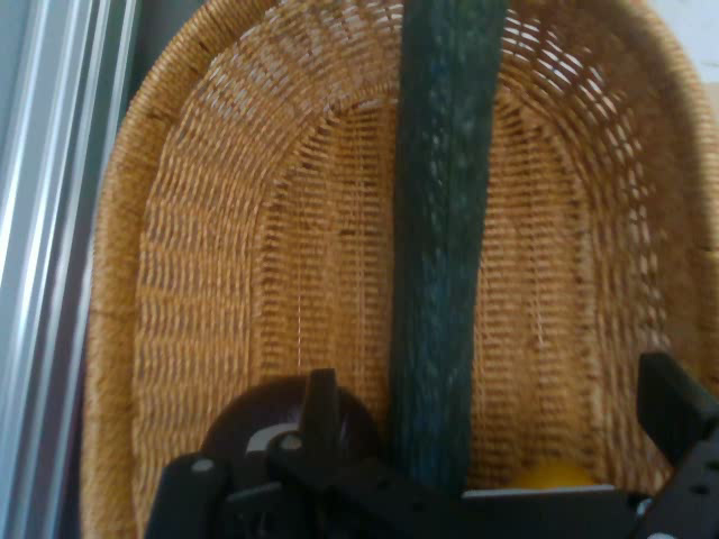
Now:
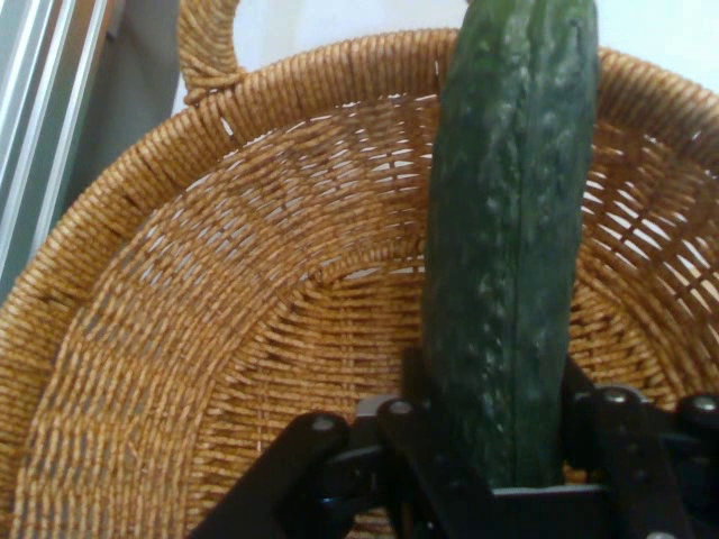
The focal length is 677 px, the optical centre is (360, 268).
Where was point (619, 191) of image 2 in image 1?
[548, 32]
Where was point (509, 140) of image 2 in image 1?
out of view
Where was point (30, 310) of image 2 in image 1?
[142, 123]
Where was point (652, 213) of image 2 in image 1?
[569, 49]
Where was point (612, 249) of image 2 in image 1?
[546, 77]
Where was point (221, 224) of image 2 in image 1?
[265, 66]
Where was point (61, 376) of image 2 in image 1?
[163, 172]
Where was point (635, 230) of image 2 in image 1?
[560, 62]
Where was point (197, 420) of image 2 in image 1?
[255, 210]
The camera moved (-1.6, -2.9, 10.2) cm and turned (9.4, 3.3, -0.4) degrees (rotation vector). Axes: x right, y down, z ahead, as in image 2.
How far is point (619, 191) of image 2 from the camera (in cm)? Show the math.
Match in image 1: (548, 32)
Lens distortion: small
Without the rotation = (548, 32) rotated by (-9.4, -3.3, 0.4) degrees = (501, 154)
Shift in x = 501 − 619 = -118 px
Pixels from centre = 501 − 360 = 141 px
Depth = (focal length × move right − pixels from centre × move ahead) / shift = (677 × (-1.6) − 141 × 10.2) / (-118) = (-1083.2 − 1438.2) / (-118) = -2521.4 / (-118) = 21.4 cm
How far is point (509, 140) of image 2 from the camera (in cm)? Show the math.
Match in image 1: out of view, so can't triangulate
Estimated depth ≈ 14.4 cm
